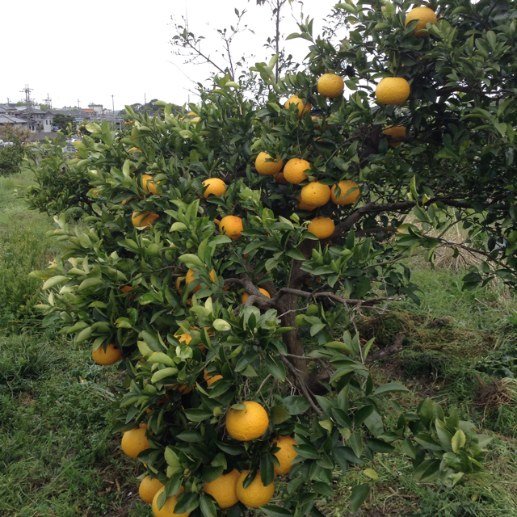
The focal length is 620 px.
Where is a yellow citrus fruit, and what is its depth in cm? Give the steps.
Location: (247, 422)
Opposite edges: (226, 430), (266, 413)
Size in pixels = √((266 − 226)² + (430 − 413)²) = 43 px
True size ≈ 9.8 cm
Depth = focal length × true size / size in pixels = 620 × 9.8 / 43 = 141.3 cm
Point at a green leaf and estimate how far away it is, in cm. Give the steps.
Location: (389, 388)
Opposite edges: (373, 392), (405, 386)
Size in pixels = √((405 − 373)² + (392 − 386)²) = 33 px
True size ≈ 7.0 cm
Depth = focal length × true size / size in pixels = 620 × 7.0 / 33 = 131.5 cm
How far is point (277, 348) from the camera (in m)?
1.421
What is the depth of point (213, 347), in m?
1.401
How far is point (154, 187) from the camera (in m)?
1.979
